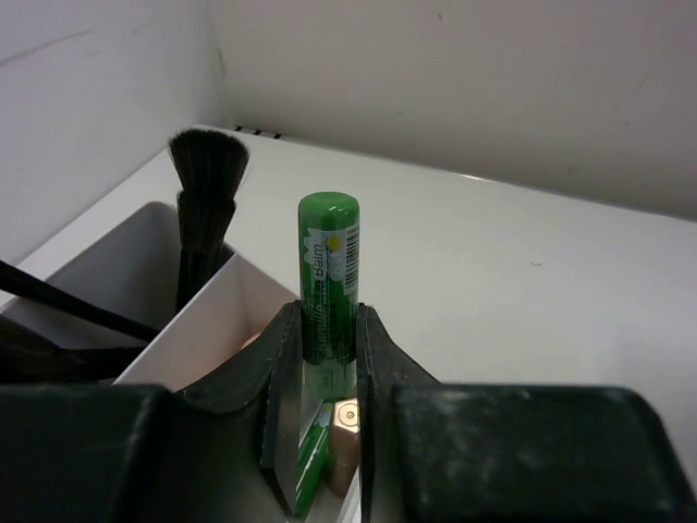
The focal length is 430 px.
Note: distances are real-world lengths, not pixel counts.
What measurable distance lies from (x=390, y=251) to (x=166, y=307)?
0.215 metres

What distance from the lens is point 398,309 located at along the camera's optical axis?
0.348 m

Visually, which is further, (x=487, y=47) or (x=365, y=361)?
(x=487, y=47)

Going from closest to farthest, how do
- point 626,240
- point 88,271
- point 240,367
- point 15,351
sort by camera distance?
point 240,367, point 15,351, point 88,271, point 626,240

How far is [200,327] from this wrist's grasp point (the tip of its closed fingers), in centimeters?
9.3

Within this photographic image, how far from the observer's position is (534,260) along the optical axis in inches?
15.60

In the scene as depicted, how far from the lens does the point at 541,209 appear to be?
45.7cm

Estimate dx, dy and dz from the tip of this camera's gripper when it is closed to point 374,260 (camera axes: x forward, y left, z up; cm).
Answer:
(23.9, -2.6, 1.9)

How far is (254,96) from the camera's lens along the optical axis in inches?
23.06

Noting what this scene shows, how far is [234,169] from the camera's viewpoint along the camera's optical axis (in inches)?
8.02

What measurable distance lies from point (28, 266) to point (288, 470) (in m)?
0.389

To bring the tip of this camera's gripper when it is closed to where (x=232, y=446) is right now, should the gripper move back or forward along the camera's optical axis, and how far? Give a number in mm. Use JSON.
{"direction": "back", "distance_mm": 98}

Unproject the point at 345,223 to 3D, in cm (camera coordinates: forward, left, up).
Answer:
(12.1, 0.2, 1.1)

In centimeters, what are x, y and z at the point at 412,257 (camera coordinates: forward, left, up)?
(39.4, -5.5, 0.4)

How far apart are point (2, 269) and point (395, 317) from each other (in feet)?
0.826

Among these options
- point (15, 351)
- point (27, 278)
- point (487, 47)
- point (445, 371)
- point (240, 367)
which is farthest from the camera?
point (487, 47)

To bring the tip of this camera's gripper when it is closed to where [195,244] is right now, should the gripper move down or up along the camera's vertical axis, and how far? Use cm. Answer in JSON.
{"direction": "up", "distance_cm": 2.7}

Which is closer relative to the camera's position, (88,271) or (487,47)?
(88,271)

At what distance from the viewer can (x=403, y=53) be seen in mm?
490

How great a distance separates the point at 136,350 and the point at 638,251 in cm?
44.0

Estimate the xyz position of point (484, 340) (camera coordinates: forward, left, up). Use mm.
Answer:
(329, -102, -61)

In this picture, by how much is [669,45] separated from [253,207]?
17.32 inches

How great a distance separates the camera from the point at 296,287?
36.2cm

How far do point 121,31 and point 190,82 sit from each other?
0.116 meters

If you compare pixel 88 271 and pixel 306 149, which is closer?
pixel 88 271

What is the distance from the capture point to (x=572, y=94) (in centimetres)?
46.5

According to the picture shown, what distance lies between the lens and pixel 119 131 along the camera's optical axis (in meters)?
0.441
